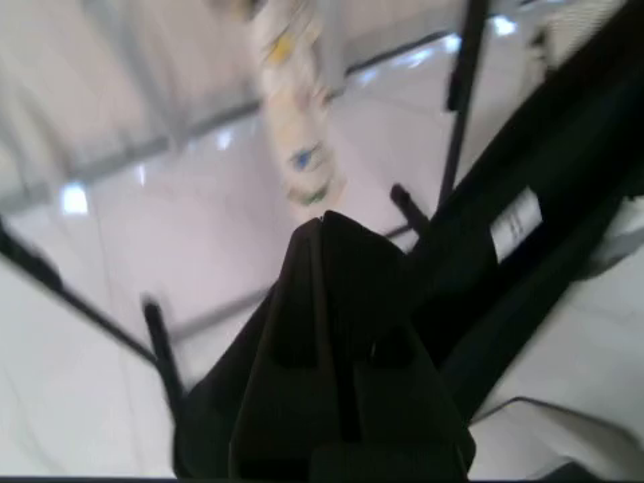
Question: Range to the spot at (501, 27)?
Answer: 155 cm, roughly.

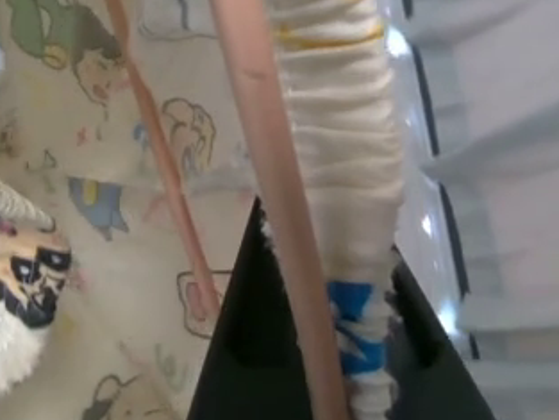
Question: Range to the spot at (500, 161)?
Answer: 143 cm, roughly.

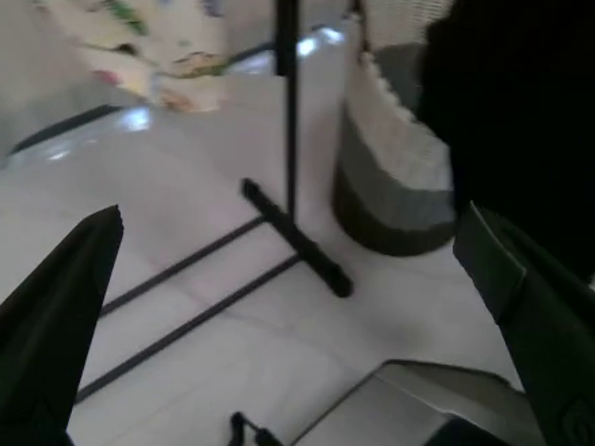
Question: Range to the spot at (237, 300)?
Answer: 94 cm, roughly.

